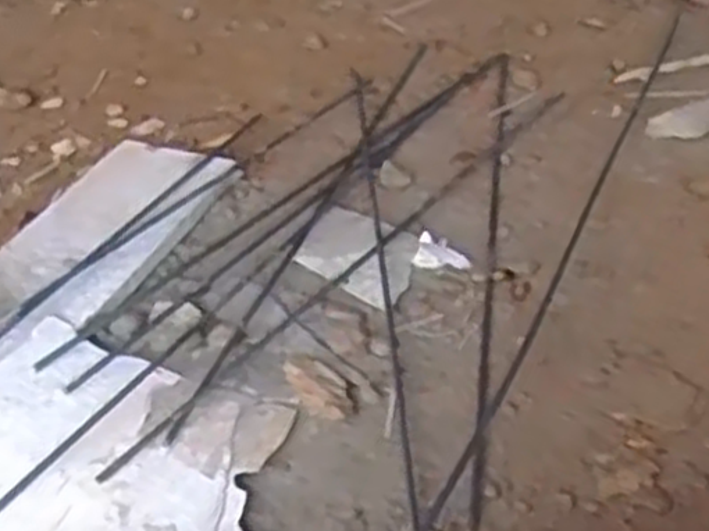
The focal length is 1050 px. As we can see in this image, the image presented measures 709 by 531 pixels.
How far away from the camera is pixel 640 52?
1385 millimetres

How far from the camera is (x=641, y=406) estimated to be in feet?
2.977

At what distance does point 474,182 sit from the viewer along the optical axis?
1.155m

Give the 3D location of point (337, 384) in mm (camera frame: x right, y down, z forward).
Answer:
(-15, 101, 902)

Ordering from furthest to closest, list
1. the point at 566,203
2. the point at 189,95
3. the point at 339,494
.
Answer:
1. the point at 189,95
2. the point at 566,203
3. the point at 339,494

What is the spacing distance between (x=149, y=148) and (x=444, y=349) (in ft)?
1.441

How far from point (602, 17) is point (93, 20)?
2.352 feet

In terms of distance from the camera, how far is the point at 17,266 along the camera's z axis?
1.005 metres

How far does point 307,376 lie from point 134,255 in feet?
0.793

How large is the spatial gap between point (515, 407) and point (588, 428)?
0.062 metres

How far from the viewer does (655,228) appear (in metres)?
1.100

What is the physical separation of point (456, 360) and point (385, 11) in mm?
715

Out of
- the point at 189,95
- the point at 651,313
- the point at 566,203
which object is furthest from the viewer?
the point at 189,95

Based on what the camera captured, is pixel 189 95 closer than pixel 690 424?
No

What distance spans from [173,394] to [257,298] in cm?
14.5

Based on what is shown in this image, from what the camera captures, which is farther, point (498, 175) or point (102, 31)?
point (102, 31)

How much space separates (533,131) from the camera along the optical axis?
1.243m

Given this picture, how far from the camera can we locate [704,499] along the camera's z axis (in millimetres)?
833

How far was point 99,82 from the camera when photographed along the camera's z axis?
4.369 ft

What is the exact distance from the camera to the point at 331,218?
1096 millimetres

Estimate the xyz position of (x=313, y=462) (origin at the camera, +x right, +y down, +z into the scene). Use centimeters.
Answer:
(-3.4, 15.9, 85.6)

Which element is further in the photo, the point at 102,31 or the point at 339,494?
the point at 102,31

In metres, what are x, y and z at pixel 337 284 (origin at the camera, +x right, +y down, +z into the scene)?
(-0.017, 0.018, 1.022)
